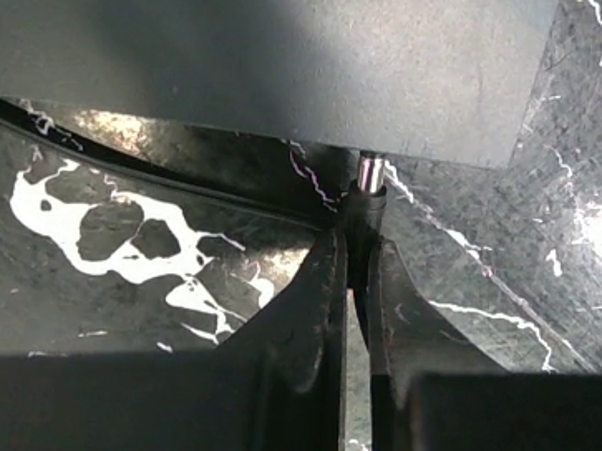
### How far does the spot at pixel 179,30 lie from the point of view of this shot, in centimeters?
Approximately 10.6 cm.

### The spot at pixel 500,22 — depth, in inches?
The spot at pixel 500,22 sits about 4.4 in away.

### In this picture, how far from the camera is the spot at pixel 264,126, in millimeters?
Its depth is about 115 mm.

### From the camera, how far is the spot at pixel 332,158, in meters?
Looks like 0.146 m.

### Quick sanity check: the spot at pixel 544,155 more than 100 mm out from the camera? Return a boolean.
true

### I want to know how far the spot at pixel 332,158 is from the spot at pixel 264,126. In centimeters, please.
3.4 cm or so.

